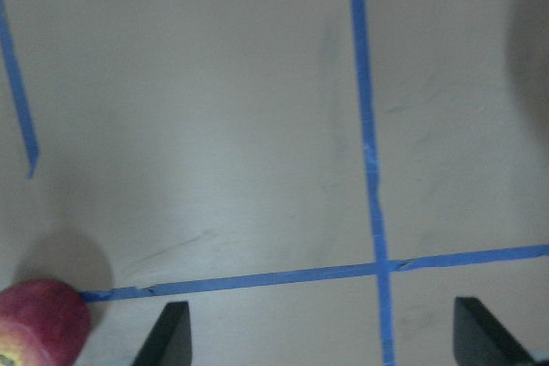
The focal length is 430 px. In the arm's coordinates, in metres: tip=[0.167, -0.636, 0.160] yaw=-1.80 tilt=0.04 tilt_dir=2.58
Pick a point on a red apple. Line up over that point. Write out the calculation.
Red apple: at (37, 318)
Spot straight below the gripper: (306, 200)
Error right in the image ≈ -0.182 m
Error up in the image ≈ -0.067 m
Image right, in the arm's axes = (cos(yaw), sin(yaw)) = (cos(-1.80), sin(-1.80)) = (-0.227, -0.974)
Image up, in the arm's axes = (-sin(yaw), cos(yaw)) = (0.974, -0.227)
Move = error right × image right + error up × image up = -0.182 × (-0.227, -0.974) + (-0.067) × (0.974, -0.227) = (-0.024, 0.192) m
Target = tip + move = (0.167, -0.636) + (-0.024, 0.192) = (0.143, -0.444) m
Length of the move = √((-0.024)² + 0.192²) = 0.193 m
Lined up to begin with (within 0.02 m)? 0.193 ≥ 0.02, so no
